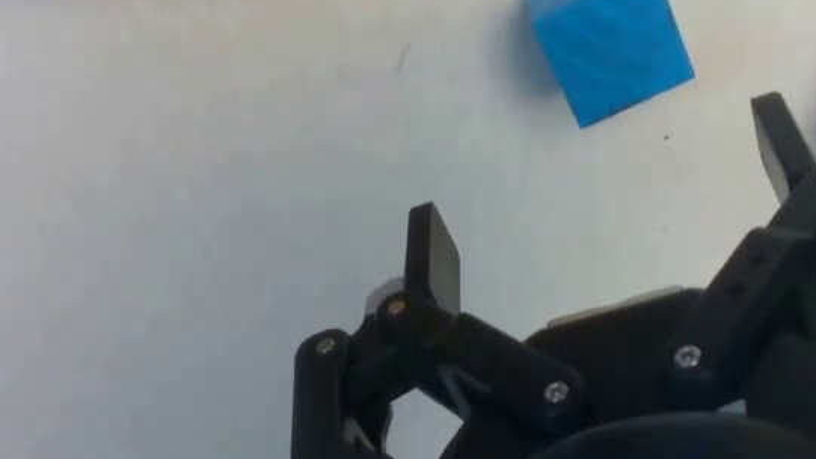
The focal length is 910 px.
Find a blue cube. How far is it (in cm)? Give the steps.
Pixel: (601, 15)
Opposite edges: (548, 58), (668, 1)
Apparent size = √((668 - 548)² + (58 - 1)²) = 133 px
Real size ≈ 4.8 cm
Depth = focal length × real size / apparent size = 910 × 4.8 / 133 = 32.8 cm
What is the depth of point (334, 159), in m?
0.43
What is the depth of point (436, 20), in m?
0.39
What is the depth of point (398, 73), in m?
0.41
